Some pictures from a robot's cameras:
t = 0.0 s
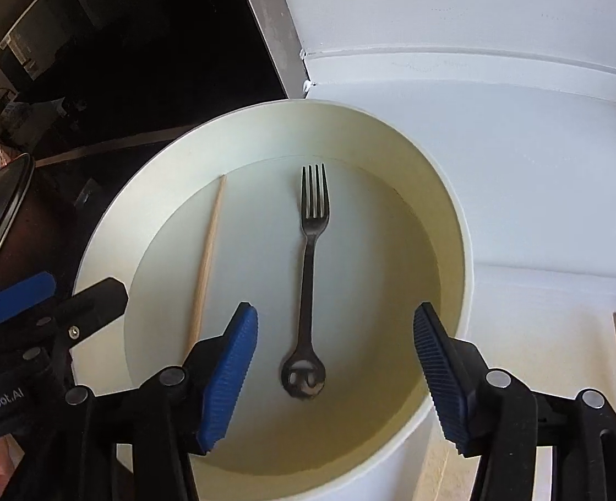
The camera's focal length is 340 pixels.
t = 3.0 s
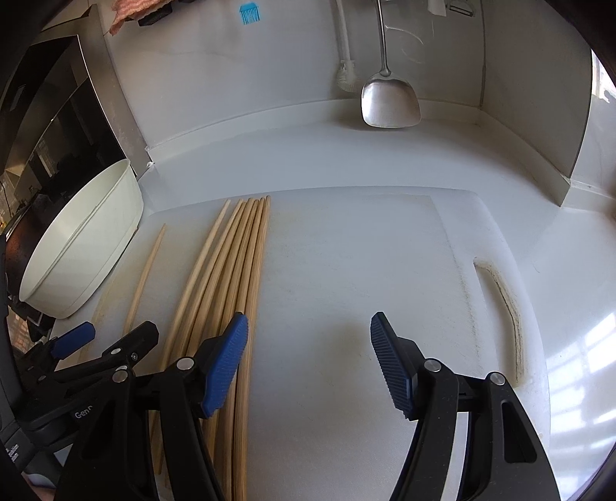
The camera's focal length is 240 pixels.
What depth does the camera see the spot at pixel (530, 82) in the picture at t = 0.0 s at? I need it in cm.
29.3
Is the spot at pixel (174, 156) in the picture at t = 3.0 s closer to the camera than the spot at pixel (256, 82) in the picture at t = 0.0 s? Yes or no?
no
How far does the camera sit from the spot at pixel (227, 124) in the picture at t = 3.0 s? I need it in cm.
39.4
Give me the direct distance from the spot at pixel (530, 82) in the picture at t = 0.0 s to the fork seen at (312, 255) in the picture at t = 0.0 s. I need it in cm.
32.2
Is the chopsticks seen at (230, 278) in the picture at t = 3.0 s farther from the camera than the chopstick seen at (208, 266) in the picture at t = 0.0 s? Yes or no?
no
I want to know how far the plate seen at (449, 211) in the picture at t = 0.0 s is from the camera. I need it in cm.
17.5
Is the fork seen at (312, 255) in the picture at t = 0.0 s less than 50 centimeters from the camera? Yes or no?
yes
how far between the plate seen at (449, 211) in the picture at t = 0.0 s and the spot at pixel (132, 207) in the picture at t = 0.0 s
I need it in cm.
26.1
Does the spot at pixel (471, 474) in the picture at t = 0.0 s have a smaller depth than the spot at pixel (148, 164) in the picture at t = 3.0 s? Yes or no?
yes
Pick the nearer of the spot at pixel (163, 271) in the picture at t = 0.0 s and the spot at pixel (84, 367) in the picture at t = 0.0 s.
spot at pixel (84, 367) in the picture at t = 0.0 s
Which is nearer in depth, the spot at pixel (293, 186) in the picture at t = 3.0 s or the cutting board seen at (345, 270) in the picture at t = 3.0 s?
cutting board seen at (345, 270) in the picture at t = 3.0 s
